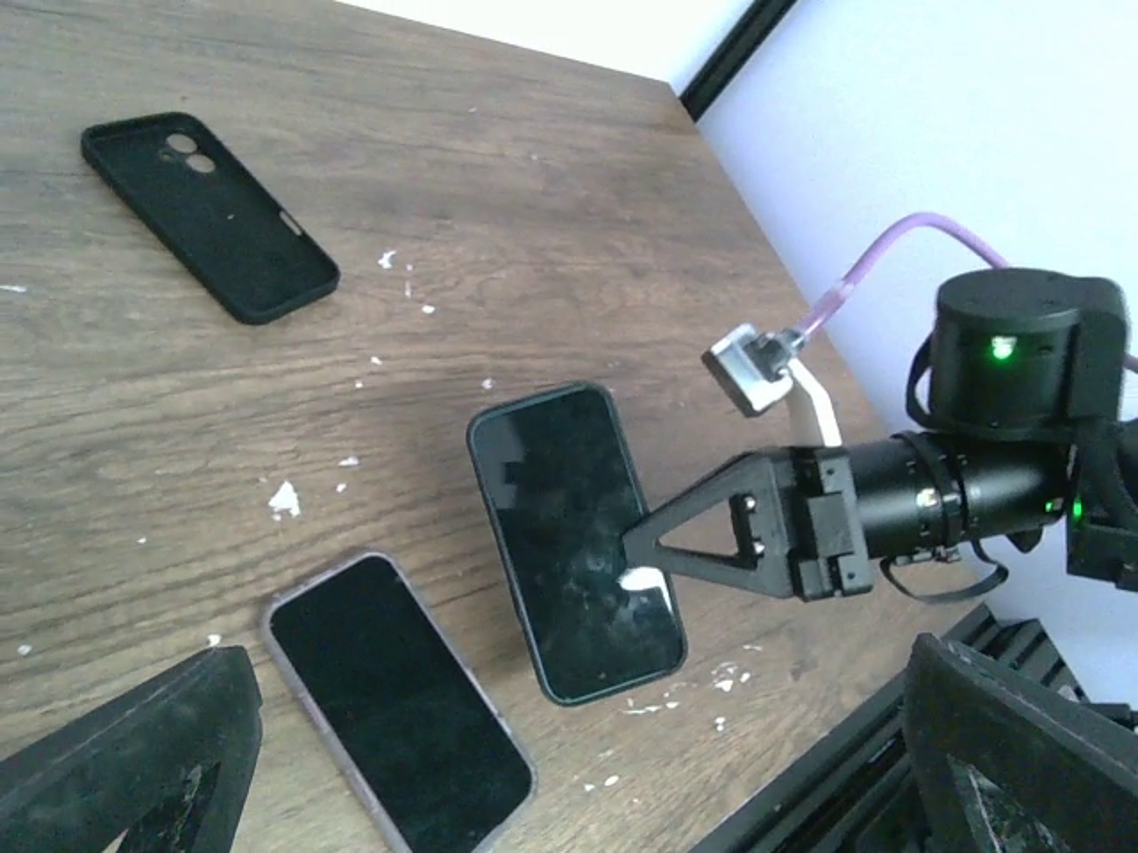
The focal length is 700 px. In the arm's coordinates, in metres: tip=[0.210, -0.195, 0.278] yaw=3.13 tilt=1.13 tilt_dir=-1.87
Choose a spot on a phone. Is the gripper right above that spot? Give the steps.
Phone: at (552, 457)
Where the gripper would land: (242, 842)
Error right in the picture ≈ 0.088 m
Error up in the picture ≈ 0.163 m
Picture right, in the arm's axes = (cos(yaw), sin(yaw)) = (cos(3.13), sin(3.13)) = (-1.000, 0.012)
Picture up, in the arm's axes = (-sin(yaw), cos(yaw)) = (-0.012, -1.000)
Move = error right × picture right + error up × picture up = 0.088 × (-1.000, 0.012) + 0.163 × (-0.012, -1.000) = (-0.090, -0.162) m
Target = tip + move = (0.210, -0.195) + (-0.090, -0.162) = (0.120, -0.357) m
Length of the move = √((-0.090)² + (-0.162)²) = 0.185 m
Lined up (within 0.02 m)? 0.185 ≥ 0.02, so no
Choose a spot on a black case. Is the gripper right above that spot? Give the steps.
Black case: at (223, 226)
Where the gripper would land: (242, 842)
Error right in the picture ≈ -0.095 m
Error up in the picture ≈ 0.319 m
Picture right, in the arm's axes = (cos(yaw), sin(yaw)) = (cos(3.13), sin(3.13)) = (-1.000, 0.012)
Picture up, in the arm's axes = (-sin(yaw), cos(yaw)) = (-0.012, -1.000)
Move = error right × picture right + error up × picture up = -0.095 × (-1.000, 0.012) + 0.319 × (-0.012, -1.000) = (0.091, -0.320) m
Target = tip + move = (0.210, -0.195) + (0.091, -0.320) = (0.301, -0.515) m
Length of the move = √(0.091² + (-0.320)²) = 0.333 m
Lined up (within 0.02 m)? 0.333 ≥ 0.02, so no
